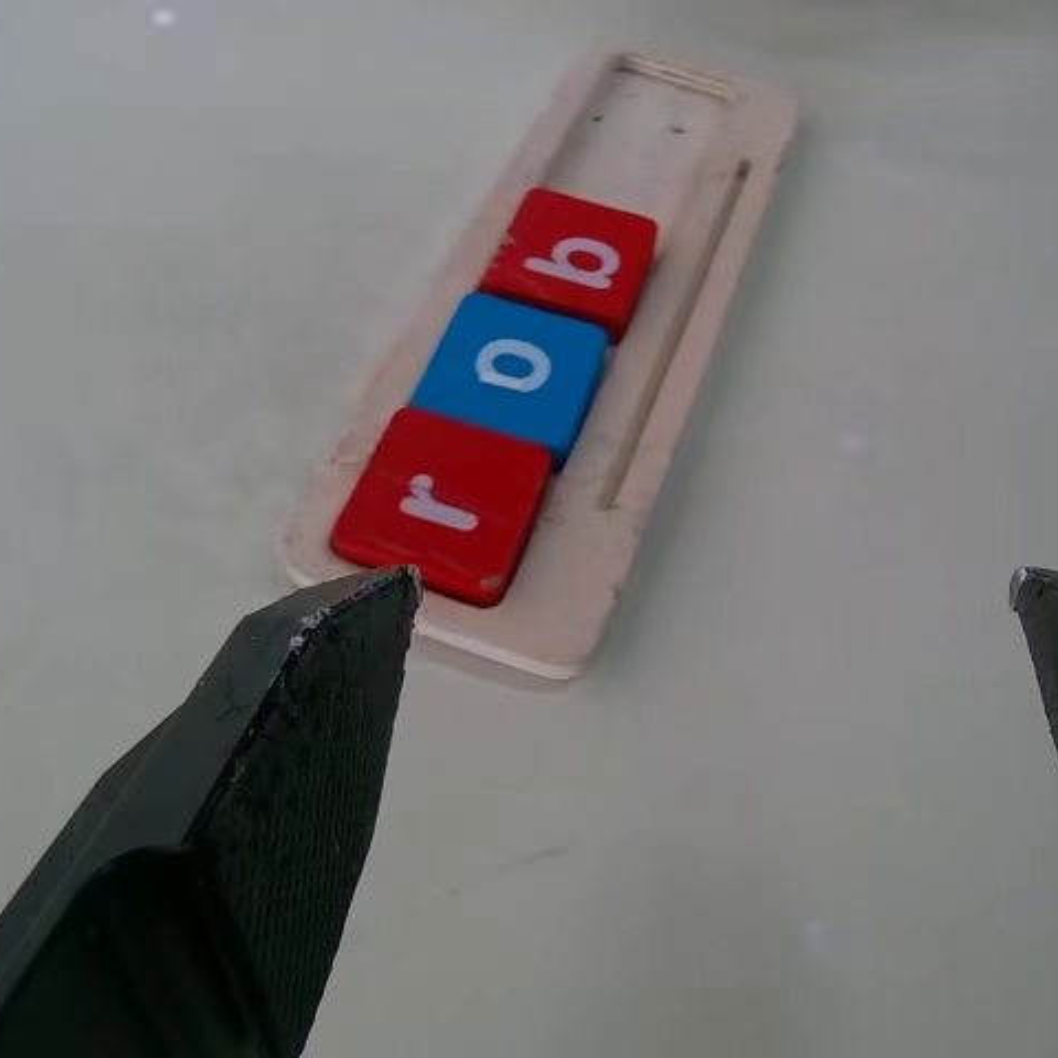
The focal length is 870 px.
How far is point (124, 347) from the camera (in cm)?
17.5
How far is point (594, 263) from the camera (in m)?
0.19
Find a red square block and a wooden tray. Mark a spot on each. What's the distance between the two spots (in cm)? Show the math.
Red square block: at (574, 258), depth ≈ 18.7 cm
Wooden tray: at (666, 142), depth ≈ 21.8 cm
Offset across the image ≈ 4.5 cm
Depth offset = 21.8 - 18.7 = 3.1 cm
Total distance = √(offset across the image² + depth offset²) = √(4.5² + 3.1²) = 5.5 cm
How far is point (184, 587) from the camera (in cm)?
15.3
